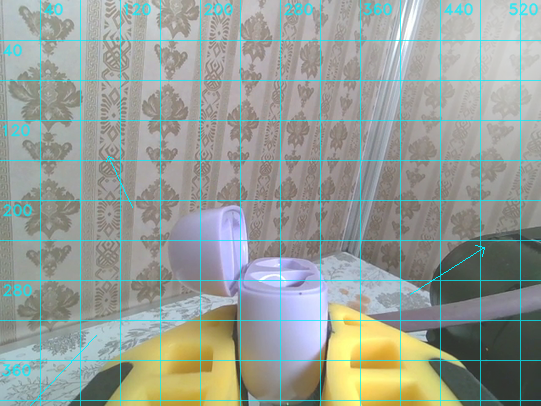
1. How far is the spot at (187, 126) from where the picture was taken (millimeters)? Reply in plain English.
From where the picture was taken, the spot at (187, 126) is about 497 millimeters away.
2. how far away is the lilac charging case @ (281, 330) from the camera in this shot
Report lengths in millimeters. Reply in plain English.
The lilac charging case @ (281, 330) appears at a camera distance of 66 millimeters.
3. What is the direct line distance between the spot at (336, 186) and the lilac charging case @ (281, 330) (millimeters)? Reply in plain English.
The Euclidean distance from the spot at (336, 186) to the lilac charging case @ (281, 330) measures 777 millimeters.
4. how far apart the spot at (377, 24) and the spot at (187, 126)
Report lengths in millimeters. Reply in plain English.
The segment joining the spot at (377, 24) and the spot at (187, 126) has a length of 522 millimeters.
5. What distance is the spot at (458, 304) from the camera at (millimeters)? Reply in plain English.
The z-distance from the camera to the spot at (458, 304) is 106 millimeters.
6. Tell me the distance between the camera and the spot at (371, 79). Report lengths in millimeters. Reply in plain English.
Seen from the camera, the spot at (371, 79) lies at a depth of 784 millimeters.
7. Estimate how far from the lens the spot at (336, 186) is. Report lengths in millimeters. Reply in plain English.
The spot at (336, 186) is at a depth of 824 millimeters.
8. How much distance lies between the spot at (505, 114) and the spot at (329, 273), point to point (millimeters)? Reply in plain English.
A straight line from the spot at (505, 114) to the spot at (329, 273) would be 490 millimeters long.
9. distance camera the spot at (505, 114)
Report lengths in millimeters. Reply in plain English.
The spot at (505, 114) lies at roughly 663 millimeters from the camera.
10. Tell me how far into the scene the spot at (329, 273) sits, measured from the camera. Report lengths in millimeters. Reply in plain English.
The distance from the camera to the spot at (329, 273) is 732 millimeters.
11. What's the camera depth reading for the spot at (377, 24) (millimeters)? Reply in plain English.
The camera sees the spot at (377, 24) at a depth of 737 millimeters.
